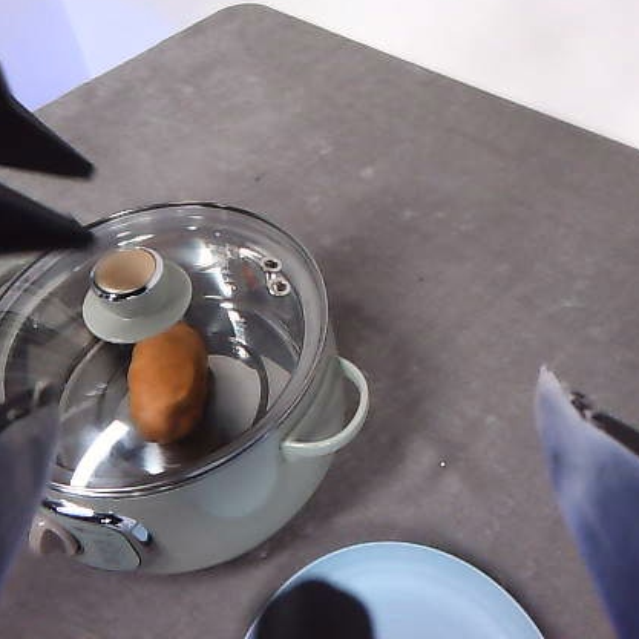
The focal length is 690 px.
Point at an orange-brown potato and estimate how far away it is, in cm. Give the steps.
Location: (170, 370)
Opposite edges: (127, 383), (206, 383)
Size in pixels = 206 - 127 = 79 px
Real size ~ 5.5 cm
Distance from the camera = focal length * real size / size in pixels = 690 * 5.5 / 79 = 48.0 cm
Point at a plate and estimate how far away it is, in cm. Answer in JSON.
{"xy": [419, 592], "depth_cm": 45.8}
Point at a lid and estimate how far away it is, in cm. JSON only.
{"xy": [258, 308], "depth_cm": 54.3}
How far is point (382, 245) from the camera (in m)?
0.682
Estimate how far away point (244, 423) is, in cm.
53.2
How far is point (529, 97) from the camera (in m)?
0.805
